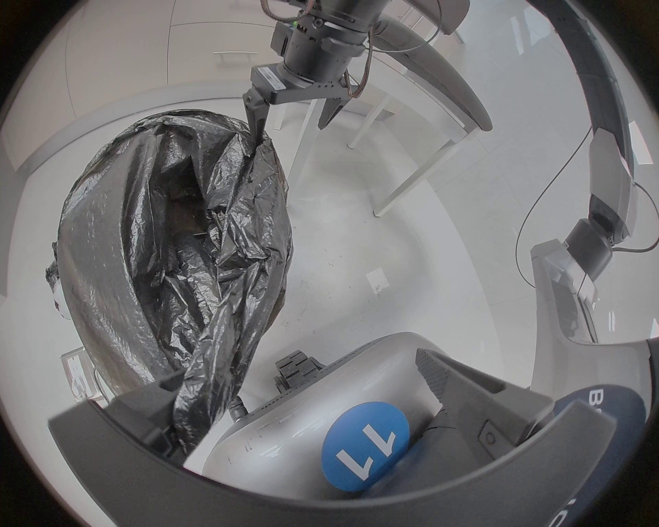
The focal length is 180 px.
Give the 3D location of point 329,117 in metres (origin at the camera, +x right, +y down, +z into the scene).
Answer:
(0.000, -0.203, 0.204)

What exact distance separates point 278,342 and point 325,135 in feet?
2.61

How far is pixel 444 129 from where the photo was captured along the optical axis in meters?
0.28

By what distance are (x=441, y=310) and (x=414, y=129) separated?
107.5cm

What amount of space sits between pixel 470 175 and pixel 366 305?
0.96 metres

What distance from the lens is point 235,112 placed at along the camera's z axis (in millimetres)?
499

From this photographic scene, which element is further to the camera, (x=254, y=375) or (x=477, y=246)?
(x=477, y=246)

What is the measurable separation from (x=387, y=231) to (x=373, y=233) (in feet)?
0.23

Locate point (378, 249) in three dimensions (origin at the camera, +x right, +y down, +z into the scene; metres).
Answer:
(0.163, -0.047, 0.577)

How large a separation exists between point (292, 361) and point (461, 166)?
1.20 meters

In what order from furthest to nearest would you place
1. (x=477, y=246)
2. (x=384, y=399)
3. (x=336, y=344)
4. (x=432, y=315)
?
1. (x=477, y=246)
2. (x=432, y=315)
3. (x=336, y=344)
4. (x=384, y=399)

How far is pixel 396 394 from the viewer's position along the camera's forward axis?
169 mm

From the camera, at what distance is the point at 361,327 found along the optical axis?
18.17 inches

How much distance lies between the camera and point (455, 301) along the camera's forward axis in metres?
0.71

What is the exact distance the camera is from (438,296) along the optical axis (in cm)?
65.4

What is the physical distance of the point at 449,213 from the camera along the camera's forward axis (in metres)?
0.94

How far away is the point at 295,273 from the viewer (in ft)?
1.40

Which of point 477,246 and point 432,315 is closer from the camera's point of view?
point 432,315

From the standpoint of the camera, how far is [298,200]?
497 millimetres

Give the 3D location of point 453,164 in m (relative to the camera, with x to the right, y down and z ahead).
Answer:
(0.721, -0.579, 0.817)

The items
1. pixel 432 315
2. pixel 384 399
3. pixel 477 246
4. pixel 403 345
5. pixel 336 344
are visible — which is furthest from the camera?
pixel 477 246

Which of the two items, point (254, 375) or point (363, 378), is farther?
point (254, 375)

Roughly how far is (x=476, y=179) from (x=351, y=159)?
0.72m
